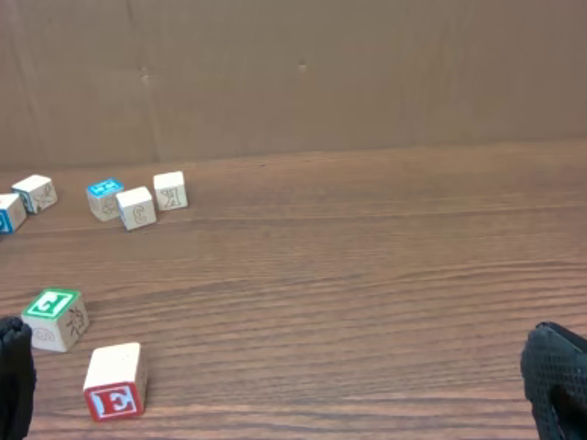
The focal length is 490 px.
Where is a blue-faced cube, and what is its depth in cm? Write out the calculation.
Pixel: (103, 191)
Endpoints: (101, 182), (113, 218)
Size in pixels = √((113 − 101)² + (218 − 182)²) = 38 px
Real size ≈ 3.9 cm
Distance from the camera = focal length × real size ÷ size in pixels = 490 × 3.9 ÷ 38 = 50.3 cm
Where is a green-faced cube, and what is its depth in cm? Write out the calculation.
Pixel: (56, 318)
Endpoints: (45, 289), (66, 351)
Size in pixels = √((66 − 45)² + (351 − 289)²) = 65 px
Real size ≈ 4.7 cm
Distance from the camera = focal length × real size ÷ size in pixels = 490 × 4.7 ÷ 65 = 35.4 cm
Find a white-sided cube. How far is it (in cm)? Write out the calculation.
Pixel: (117, 377)
Endpoints: (83, 386), (147, 378)
Size in pixels = √((147 − 83)² + (386 − 378)²) = 64 px
Real size ≈ 3.7 cm
Distance from the camera = focal length × real size ÷ size in pixels = 490 × 3.7 ÷ 64 = 28.3 cm
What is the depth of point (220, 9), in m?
0.559
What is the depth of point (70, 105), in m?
0.610
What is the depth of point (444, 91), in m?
0.600
